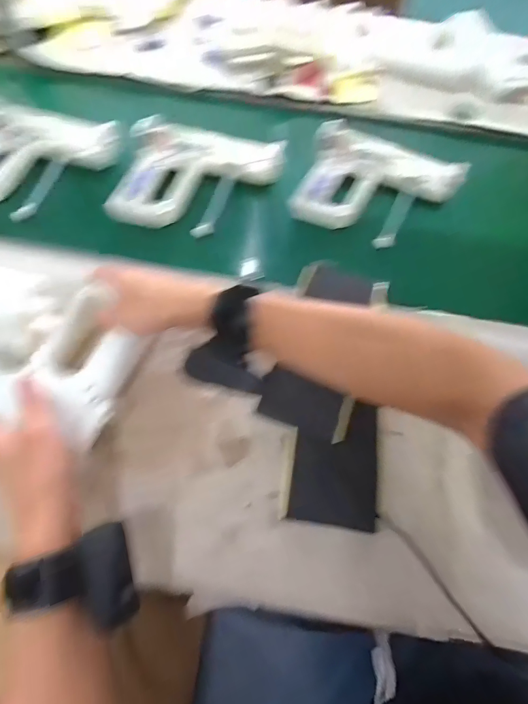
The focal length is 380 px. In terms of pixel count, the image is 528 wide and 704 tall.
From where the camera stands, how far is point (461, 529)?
0.371 meters

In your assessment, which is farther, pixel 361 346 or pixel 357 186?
pixel 357 186

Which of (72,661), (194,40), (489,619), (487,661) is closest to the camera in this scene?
(72,661)

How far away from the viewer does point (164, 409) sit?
0.405 meters

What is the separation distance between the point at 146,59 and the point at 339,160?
1.408ft

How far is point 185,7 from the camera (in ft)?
2.499

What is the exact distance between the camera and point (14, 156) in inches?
22.24

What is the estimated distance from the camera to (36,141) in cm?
57.3

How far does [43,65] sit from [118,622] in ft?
2.794

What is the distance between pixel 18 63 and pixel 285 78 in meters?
0.472

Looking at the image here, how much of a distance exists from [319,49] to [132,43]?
14.08 inches

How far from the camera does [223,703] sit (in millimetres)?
436

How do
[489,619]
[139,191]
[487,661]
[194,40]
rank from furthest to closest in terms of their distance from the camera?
[194,40] > [139,191] > [487,661] > [489,619]

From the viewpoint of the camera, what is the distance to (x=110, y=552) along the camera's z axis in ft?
0.905

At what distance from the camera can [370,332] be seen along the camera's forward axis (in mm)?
297

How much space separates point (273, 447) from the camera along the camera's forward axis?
1.302 ft

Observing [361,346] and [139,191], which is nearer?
[361,346]

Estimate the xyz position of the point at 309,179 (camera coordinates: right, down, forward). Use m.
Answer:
(0.070, -0.266, 0.587)

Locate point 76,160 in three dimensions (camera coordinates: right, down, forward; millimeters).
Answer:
(-283, -289, 573)

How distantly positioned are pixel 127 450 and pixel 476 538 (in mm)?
354

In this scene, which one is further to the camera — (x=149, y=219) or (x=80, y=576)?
(x=149, y=219)

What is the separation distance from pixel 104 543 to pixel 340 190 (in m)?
0.554

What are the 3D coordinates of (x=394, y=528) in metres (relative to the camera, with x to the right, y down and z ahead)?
(0.125, 0.168, 0.364)
